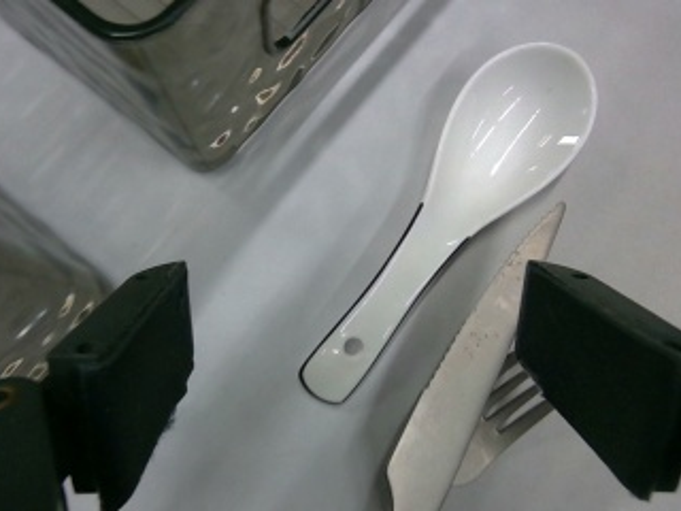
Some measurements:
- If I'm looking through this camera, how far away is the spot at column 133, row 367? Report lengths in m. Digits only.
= 0.07
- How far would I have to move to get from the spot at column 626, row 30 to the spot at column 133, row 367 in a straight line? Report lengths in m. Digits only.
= 0.21
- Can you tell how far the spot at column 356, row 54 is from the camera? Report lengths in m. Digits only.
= 0.17
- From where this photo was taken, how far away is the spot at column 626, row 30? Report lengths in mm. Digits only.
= 180
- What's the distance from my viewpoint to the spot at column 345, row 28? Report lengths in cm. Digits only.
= 17
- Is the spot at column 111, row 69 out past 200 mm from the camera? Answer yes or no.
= no
